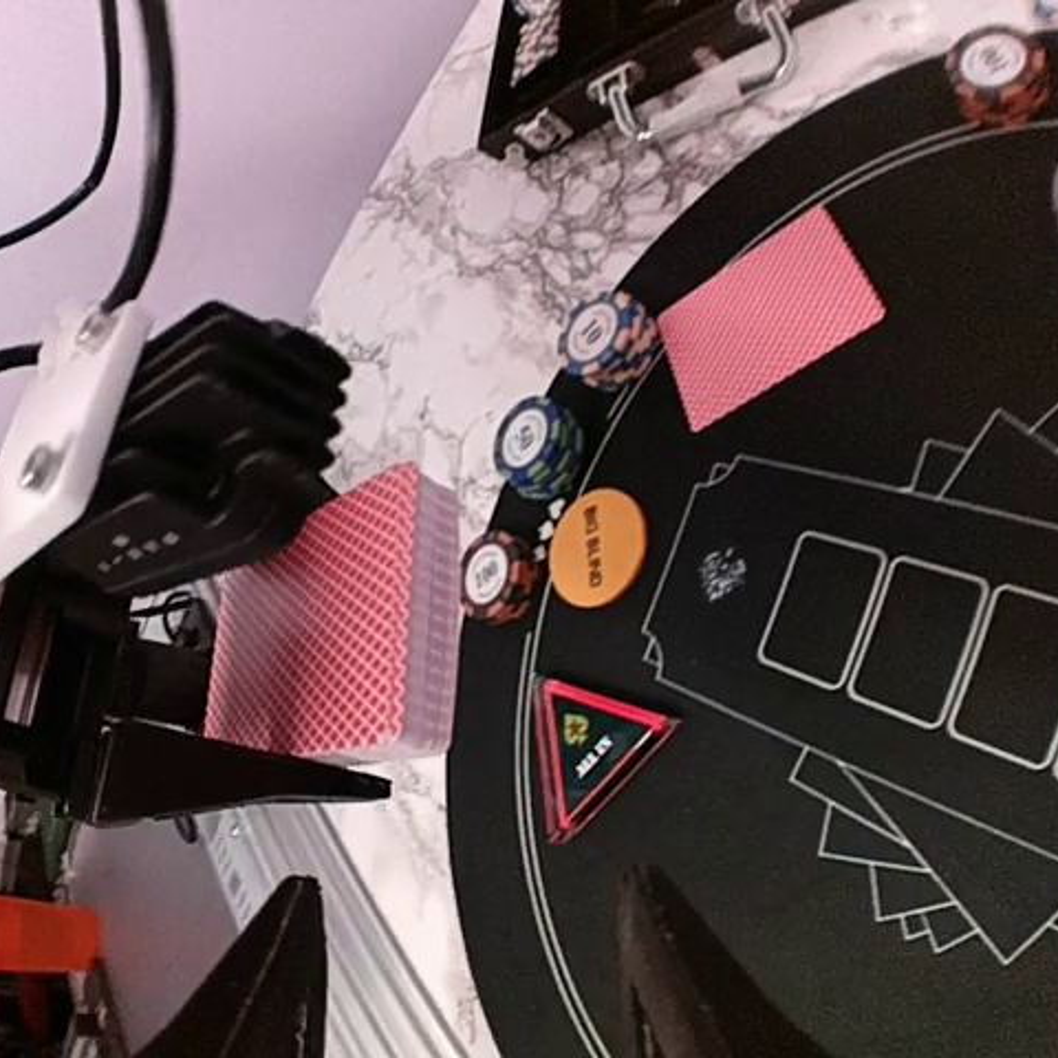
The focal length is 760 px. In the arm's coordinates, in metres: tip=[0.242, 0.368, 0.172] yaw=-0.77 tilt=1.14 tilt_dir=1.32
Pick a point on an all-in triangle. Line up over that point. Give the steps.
All-in triangle: pixel (598, 739)
Spot straight below the gripper: (863, 855)
Gap right in the picture ≈ -0.095 m
Gap up in the picture ≈ 0.054 m
Picture right, in the arm's axes = (cos(yaw), sin(yaw)) = (cos(-0.77), sin(-0.77)) = (0.718, -0.696)
Picture up, in the arm's axes = (-sin(yaw), cos(yaw)) = (0.696, 0.718)
Move = gap right × picture right + gap up × picture up = -0.095 × (0.718, -0.696) + 0.054 × (0.696, 0.718) = (-0.031, 0.105) m
New position = tip + move = (0.242, 0.368) + (-0.031, 0.105) = (0.211, 0.473) m
Distance to move = √((-0.031)² + 0.105²) = 0.109 m
Lined up already (within 0.02 m)? 0.109 ≥ 0.02, so no
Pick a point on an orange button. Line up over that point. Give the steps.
Orange button: pixel (598, 549)
Spot straight below the gripper: (863, 855)
Gap right in the picture ≈ -0.088 m
Gap up in the picture ≈ 0.129 m
Picture right, in the arm's axes = (cos(yaw), sin(yaw)) = (cos(-0.77), sin(-0.77)) = (0.718, -0.696)
Picture up, in the arm's axes = (-sin(yaw), cos(yaw)) = (0.696, 0.718)
Move = gap right × picture right + gap up × picture up = -0.088 × (0.718, -0.696) + 0.129 × (0.696, 0.718) = (0.027, 0.154) m
New position = tip + move = (0.242, 0.368) + (0.027, 0.154) = (0.269, 0.522) m
Distance to move = √(0.027² + 0.154²) = 0.156 m
Lined up already (within 0.02 m)? 0.156 ≥ 0.02, so no
